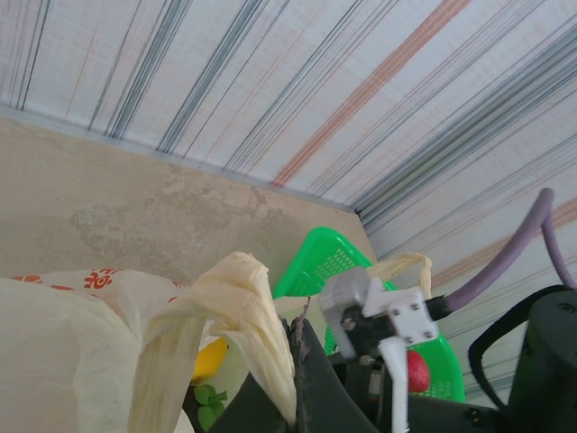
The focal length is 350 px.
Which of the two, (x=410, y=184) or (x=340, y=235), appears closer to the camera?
(x=340, y=235)

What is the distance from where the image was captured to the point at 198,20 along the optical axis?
0.47m

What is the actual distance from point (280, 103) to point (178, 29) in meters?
0.21

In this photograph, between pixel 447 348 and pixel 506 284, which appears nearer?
pixel 447 348

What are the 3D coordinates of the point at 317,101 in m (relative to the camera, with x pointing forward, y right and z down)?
(0.638, 0.060, -0.205)

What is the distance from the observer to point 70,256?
1.347 ft

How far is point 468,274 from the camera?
0.75 meters

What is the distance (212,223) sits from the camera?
1.918ft

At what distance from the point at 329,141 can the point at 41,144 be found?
1.636 feet

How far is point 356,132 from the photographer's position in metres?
0.73

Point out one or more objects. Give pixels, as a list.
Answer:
- cream handle (239, 307)

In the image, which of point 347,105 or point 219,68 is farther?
point 347,105

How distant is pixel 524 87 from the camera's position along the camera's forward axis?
707mm

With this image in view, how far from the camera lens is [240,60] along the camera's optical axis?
53.3cm

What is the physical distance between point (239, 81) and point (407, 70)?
0.30 metres

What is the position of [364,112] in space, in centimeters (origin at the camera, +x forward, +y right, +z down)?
(68.9, 15.7, -20.0)

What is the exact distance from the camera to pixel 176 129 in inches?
23.80

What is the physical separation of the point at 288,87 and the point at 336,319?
0.49m
